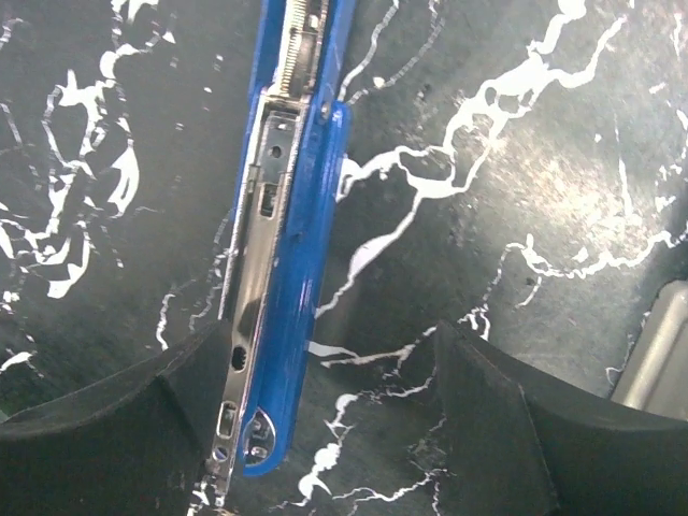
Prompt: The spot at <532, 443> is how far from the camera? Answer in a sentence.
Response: From the lens, the spot at <532, 443> is about 7.5cm away.

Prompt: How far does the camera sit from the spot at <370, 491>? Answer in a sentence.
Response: Looking through the camera, the spot at <370, 491> is about 18.8cm away.

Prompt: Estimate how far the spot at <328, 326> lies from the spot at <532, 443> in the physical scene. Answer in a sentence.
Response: Between the spot at <532, 443> and the spot at <328, 326>, the distance is 11.2cm.

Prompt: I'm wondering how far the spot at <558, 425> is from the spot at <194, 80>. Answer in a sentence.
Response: In the real scene, the spot at <194, 80> and the spot at <558, 425> are separated by 16.8cm, point to point.

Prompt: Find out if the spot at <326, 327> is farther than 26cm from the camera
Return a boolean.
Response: False

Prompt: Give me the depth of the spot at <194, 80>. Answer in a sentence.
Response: The spot at <194, 80> lies at roughly 17.7cm from the camera.

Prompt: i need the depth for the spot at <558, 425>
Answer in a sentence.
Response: The spot at <558, 425> is at a depth of 6.8cm.

